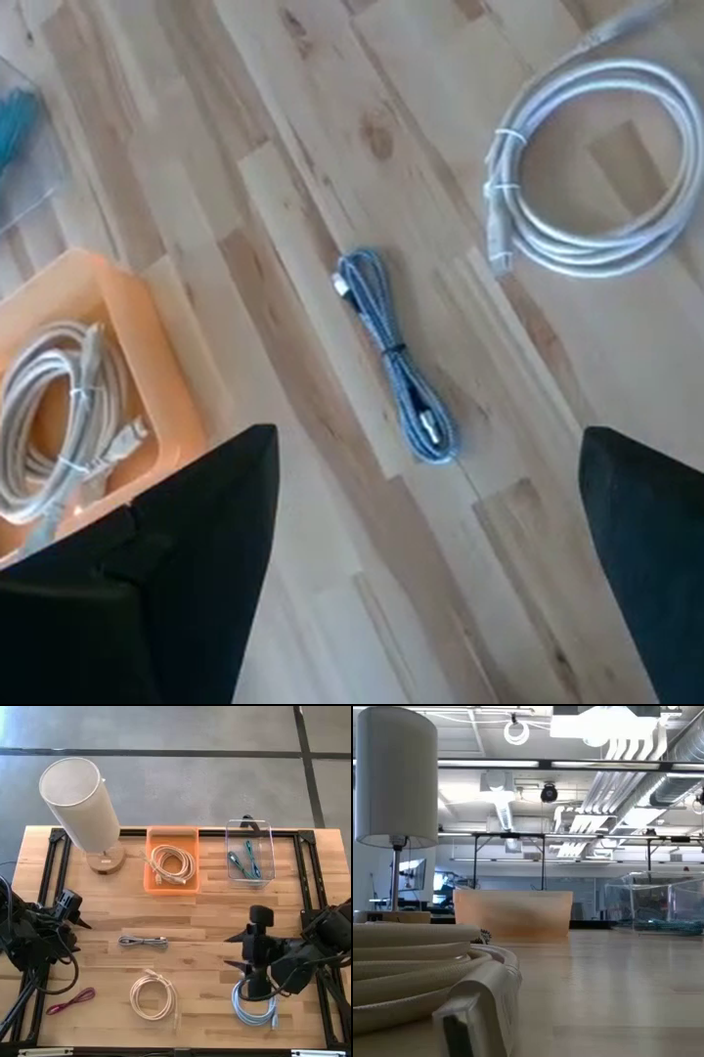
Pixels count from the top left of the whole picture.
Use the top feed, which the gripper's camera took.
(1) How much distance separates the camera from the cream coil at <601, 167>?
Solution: Around 16.1 inches
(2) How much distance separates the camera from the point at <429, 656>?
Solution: Around 16.5 inches
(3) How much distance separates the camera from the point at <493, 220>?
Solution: Around 16.3 inches
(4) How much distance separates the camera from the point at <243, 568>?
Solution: Around 3.6 inches
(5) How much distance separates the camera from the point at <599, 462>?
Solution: Around 3.8 inches
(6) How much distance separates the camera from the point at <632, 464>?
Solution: Around 3.4 inches
